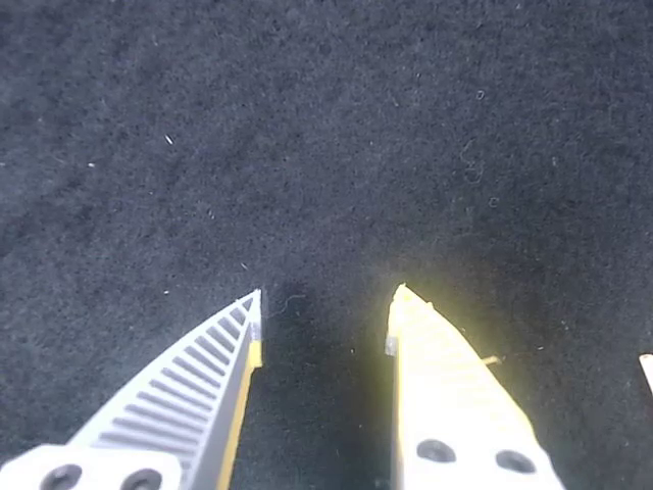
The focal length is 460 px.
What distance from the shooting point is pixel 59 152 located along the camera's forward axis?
128 millimetres

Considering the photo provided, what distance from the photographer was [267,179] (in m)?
0.133

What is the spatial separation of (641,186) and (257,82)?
122 millimetres

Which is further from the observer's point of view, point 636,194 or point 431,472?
point 636,194

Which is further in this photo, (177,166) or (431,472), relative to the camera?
(177,166)

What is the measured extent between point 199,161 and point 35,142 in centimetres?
4.4

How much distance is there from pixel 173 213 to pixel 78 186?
27 mm

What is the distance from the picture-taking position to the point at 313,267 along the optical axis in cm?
13.5

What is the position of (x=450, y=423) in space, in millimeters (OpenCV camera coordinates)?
(24, 32, 81)

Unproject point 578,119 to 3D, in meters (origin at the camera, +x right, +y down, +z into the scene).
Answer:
(0.080, -0.036, 0.142)

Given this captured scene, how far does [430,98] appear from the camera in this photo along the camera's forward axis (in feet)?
0.450

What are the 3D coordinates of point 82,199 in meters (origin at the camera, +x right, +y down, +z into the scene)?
(-0.064, -0.011, 0.129)

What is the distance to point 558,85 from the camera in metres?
0.141

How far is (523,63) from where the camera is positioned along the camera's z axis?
5.50 inches

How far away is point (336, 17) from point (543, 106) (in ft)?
0.221

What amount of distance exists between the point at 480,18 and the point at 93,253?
5.14 inches

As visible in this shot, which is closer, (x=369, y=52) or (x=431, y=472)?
(x=431, y=472)

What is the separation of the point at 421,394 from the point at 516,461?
0.019 meters

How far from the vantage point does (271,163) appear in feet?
0.437

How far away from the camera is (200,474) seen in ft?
0.233

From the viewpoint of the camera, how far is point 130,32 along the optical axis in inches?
5.07
